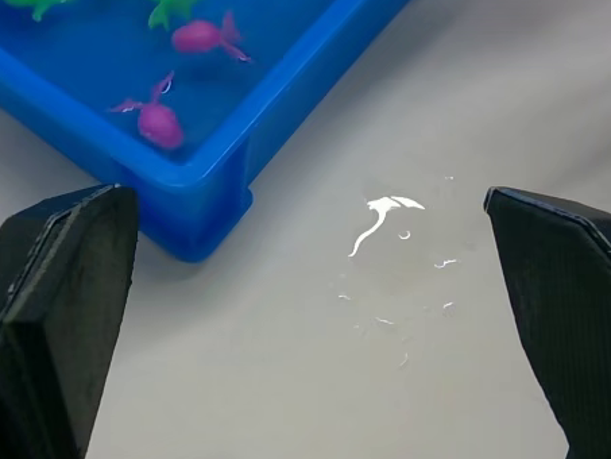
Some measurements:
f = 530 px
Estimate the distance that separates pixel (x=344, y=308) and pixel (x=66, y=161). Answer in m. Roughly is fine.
Roughly 0.15 m.
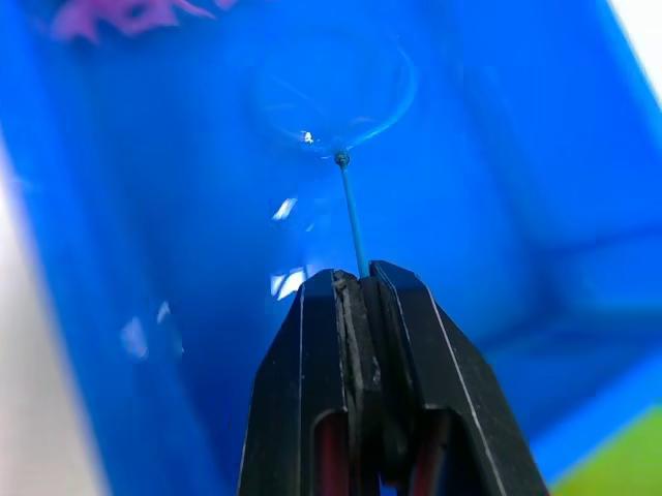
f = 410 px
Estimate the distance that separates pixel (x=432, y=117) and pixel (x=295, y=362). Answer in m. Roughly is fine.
Roughly 0.15 m.
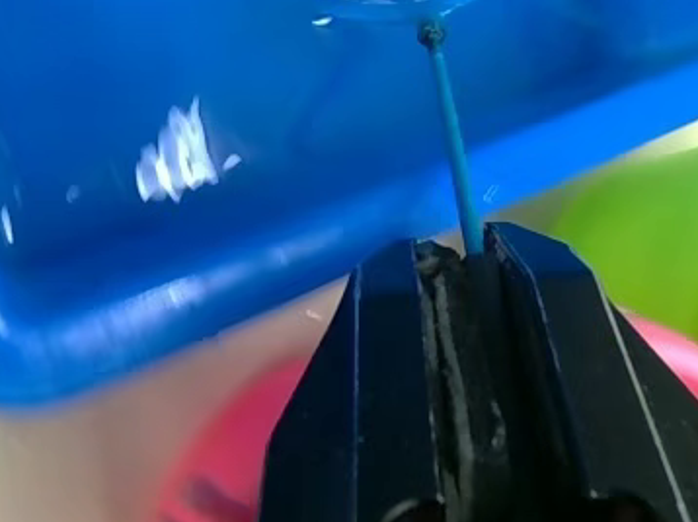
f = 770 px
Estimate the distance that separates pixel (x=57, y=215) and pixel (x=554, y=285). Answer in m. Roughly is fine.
Roughly 0.11 m.
